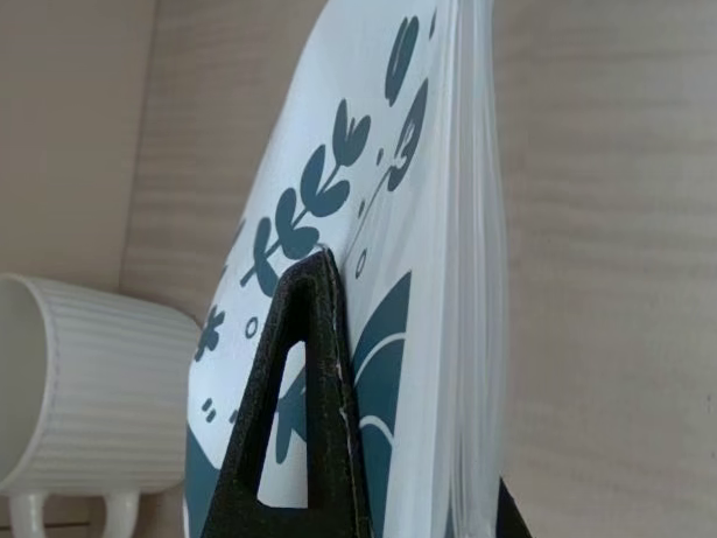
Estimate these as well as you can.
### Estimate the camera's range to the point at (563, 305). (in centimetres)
27.4 cm

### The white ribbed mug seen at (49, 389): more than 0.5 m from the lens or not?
No

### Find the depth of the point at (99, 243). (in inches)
16.1 in

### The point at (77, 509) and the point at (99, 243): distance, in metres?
0.148 m

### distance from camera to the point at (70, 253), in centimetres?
39.4 cm

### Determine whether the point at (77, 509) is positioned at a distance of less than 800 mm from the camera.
Yes

